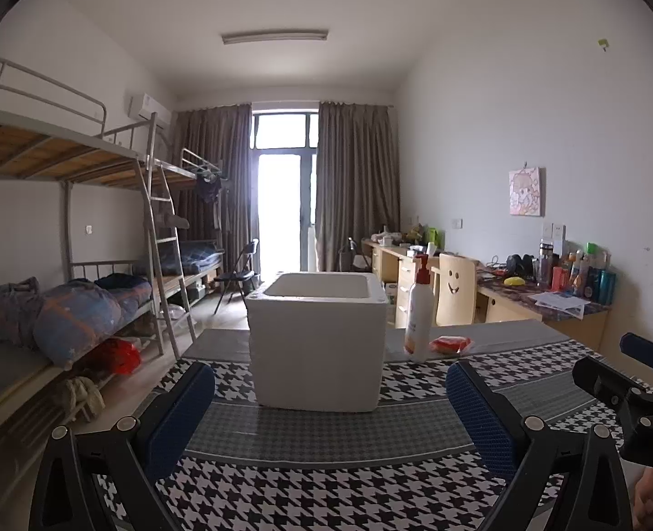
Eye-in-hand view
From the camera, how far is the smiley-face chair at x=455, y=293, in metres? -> about 1.305 m
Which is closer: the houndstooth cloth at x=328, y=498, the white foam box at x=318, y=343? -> the houndstooth cloth
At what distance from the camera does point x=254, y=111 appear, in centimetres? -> about 370.7 cm
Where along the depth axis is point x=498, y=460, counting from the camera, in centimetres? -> about 5.8 cm
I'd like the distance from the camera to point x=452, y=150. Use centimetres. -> about 233.2 cm
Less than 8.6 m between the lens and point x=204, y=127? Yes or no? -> yes
